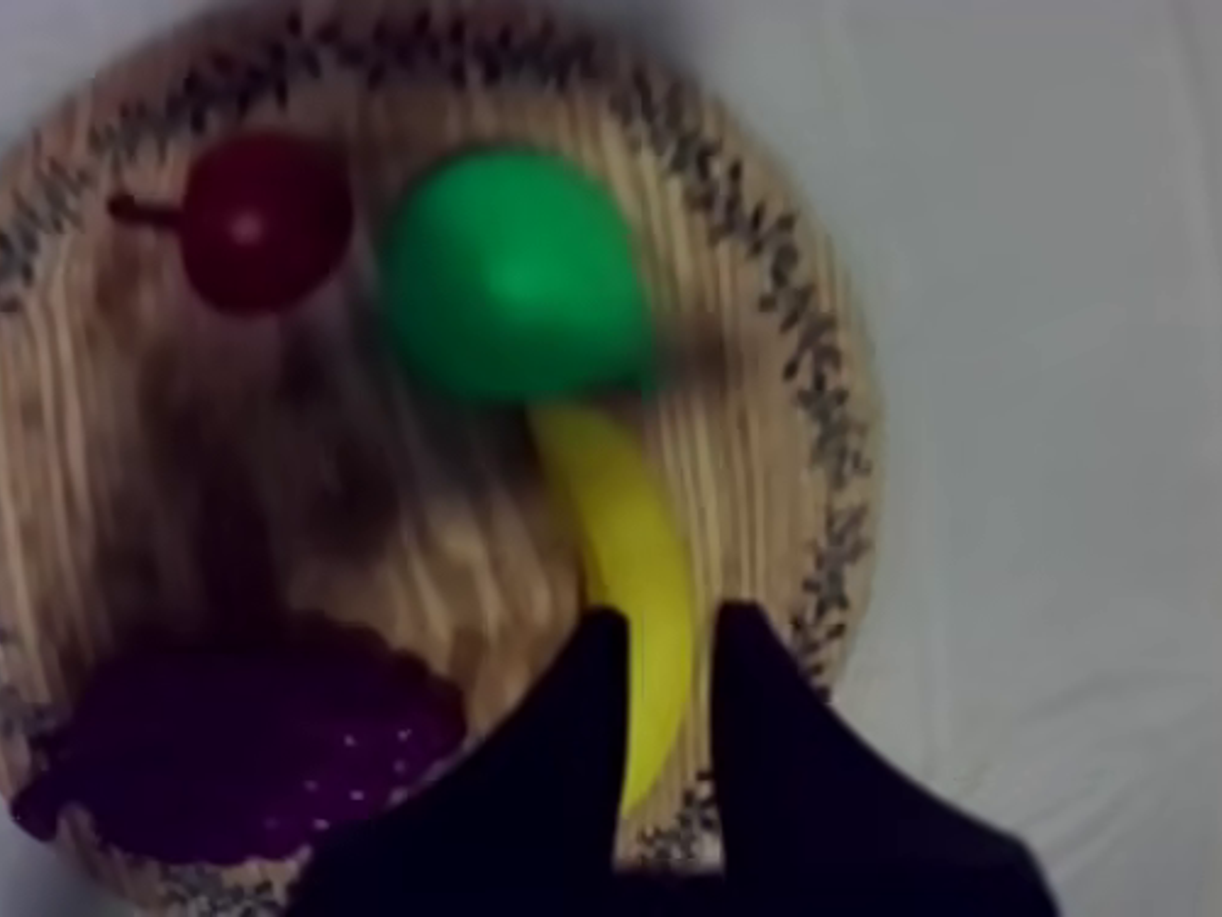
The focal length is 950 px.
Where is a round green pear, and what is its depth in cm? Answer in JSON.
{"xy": [518, 315], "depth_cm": 21.1}
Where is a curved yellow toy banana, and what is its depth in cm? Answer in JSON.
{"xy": [637, 571], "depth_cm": 25.1}
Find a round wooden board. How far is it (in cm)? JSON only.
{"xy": [69, 357], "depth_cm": 21.1}
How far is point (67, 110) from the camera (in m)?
0.20
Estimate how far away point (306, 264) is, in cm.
20.9
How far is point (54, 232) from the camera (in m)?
0.20
